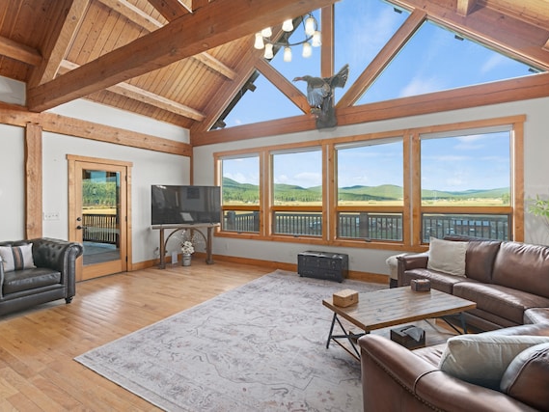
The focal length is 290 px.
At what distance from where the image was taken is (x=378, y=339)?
1.54 m

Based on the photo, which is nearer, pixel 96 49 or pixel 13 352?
pixel 13 352

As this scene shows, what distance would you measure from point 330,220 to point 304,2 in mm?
3864

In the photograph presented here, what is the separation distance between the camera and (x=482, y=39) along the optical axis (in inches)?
167

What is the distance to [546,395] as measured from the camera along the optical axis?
97 cm

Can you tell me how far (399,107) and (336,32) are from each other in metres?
1.90

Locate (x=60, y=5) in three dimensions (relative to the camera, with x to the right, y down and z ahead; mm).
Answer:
(-2856, -2674, 3800)

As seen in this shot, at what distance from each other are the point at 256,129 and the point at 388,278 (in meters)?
3.82

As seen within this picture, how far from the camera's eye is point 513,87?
4082 mm

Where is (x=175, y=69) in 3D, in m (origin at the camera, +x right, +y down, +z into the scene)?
(-1.95, -2.67, 5.64)

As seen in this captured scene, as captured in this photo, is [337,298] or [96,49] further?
[96,49]

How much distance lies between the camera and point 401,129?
4790 mm

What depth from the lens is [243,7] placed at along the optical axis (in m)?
2.32

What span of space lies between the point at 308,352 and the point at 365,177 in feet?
11.3

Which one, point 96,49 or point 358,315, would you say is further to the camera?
point 96,49

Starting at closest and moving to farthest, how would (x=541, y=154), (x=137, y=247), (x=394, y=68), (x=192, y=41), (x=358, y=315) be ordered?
1. (x=358, y=315)
2. (x=192, y=41)
3. (x=541, y=154)
4. (x=394, y=68)
5. (x=137, y=247)

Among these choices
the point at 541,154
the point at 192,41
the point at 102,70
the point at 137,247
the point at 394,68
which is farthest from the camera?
the point at 137,247

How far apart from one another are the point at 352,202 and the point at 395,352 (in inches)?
159

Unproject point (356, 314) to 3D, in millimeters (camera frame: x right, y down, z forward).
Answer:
(640, 845, 2278)

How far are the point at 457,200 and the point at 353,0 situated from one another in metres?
3.84

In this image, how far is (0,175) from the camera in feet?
13.2

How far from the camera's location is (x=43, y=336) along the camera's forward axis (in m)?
2.85

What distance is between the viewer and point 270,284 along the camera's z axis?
4.75 metres
